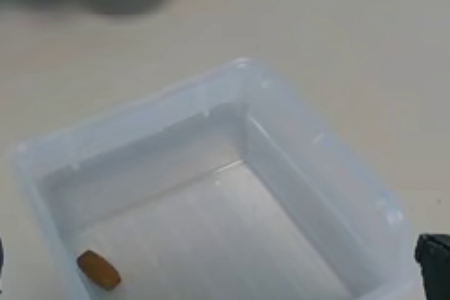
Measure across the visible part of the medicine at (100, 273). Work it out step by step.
Real size ≈ 2.0 cm
Opposite edges: (81, 254), (115, 288)
Size in the image = √((115 − 81)² + (288 − 254)²) = 48 px
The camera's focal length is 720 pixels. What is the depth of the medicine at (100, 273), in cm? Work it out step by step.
Depth = focal length × real size / size in the image = 720 × 2.0 / 48 = 30.0 cm
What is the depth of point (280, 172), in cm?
32.1
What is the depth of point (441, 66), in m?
0.359
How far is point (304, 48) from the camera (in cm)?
38.1
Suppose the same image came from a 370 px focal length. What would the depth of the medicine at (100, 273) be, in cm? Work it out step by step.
Depth = focal length × real size / size in the image = 370 × 2.0 / 48 = 15.4 cm
